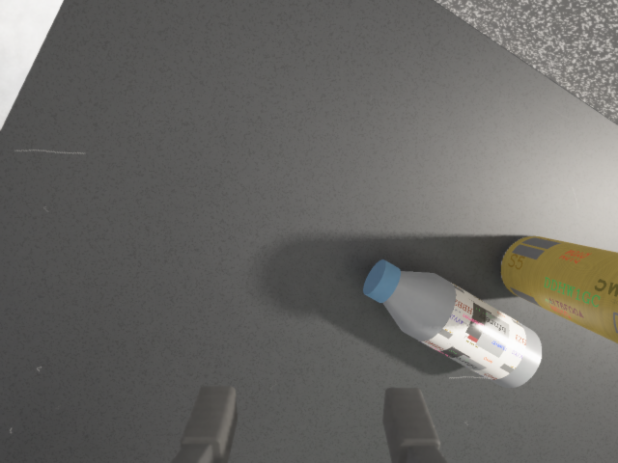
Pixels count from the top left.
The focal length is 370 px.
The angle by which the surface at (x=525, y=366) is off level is 1 deg.
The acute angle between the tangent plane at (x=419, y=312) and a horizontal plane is 27 deg.
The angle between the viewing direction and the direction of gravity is 8 deg.
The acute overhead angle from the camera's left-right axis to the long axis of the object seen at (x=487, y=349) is 30 deg.
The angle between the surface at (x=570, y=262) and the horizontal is 90 deg.
